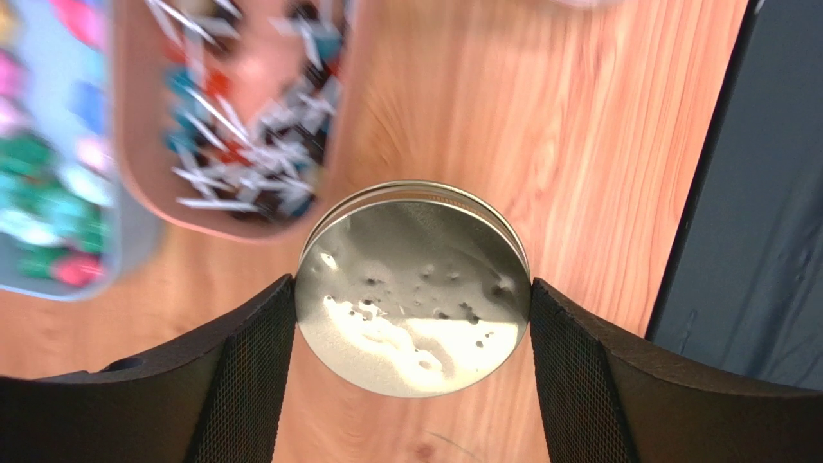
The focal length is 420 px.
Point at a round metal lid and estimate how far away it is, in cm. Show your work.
Location: (415, 260)
Edges: (295, 289), (530, 289)
Span in pixels = 530 − 295 = 235 px
Physical span ≈ 7.5 cm
Distance = focal length × physical span / span in pixels = 420 × 7.5 / 235 = 13.4 cm
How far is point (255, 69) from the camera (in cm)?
20.8
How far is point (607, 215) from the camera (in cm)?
21.9
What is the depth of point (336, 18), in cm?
19.1
